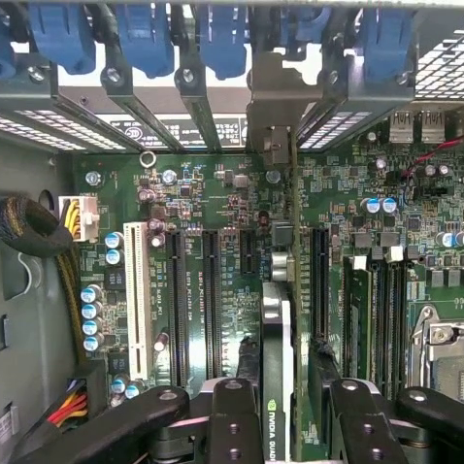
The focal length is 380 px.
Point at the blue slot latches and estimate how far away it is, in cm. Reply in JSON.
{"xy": [140, 39], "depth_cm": 9.1}
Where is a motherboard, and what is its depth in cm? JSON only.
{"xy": [208, 244], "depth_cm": 21.7}
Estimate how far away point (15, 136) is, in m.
0.155
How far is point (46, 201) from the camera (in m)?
0.196
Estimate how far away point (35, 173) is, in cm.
18.3
